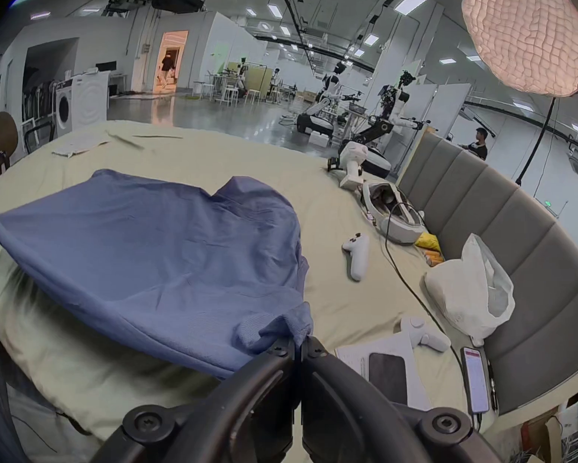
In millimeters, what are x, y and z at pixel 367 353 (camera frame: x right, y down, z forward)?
(127, 198, 289)

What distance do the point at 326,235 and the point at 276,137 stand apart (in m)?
2.985

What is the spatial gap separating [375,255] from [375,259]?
0.017 metres

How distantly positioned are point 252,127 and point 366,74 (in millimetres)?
4661

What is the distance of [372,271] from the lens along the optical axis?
458 millimetres

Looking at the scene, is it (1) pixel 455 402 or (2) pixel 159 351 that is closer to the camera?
(2) pixel 159 351

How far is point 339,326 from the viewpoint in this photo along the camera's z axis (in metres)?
0.324

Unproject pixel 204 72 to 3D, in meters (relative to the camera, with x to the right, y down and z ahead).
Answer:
(-2.687, -4.979, 5.087)

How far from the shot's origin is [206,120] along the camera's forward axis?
3.190 meters

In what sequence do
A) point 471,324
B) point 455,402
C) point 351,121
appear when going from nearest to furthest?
point 455,402
point 471,324
point 351,121

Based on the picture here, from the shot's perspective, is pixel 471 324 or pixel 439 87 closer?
pixel 471 324

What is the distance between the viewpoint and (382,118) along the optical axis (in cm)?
225.0

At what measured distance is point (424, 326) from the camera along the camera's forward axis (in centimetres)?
31.9

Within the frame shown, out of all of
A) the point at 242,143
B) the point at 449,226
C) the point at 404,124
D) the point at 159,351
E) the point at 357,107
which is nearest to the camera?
the point at 159,351

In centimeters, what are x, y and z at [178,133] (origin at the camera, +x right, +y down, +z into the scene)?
(-52.3, -46.6, 85.4)

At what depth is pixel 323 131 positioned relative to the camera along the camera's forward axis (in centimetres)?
358.0

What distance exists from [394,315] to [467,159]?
64.1 centimetres

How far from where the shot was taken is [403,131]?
319.3 centimetres

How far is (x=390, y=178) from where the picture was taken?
304.3 centimetres

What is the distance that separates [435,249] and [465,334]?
0.315 meters

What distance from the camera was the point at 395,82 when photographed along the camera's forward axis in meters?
4.194

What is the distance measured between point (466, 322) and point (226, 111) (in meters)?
4.845

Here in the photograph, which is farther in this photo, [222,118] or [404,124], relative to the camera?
[222,118]
